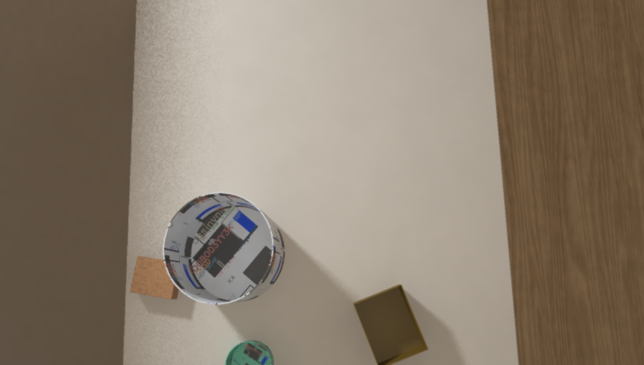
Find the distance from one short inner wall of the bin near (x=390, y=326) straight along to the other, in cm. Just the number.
10.6
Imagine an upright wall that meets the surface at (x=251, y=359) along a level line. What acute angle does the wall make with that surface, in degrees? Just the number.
90
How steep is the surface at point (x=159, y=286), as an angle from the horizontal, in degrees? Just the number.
0
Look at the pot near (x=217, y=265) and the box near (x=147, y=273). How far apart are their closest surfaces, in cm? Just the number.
1.2
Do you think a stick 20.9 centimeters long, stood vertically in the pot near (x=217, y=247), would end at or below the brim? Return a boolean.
false
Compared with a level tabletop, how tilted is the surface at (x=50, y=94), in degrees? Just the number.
90
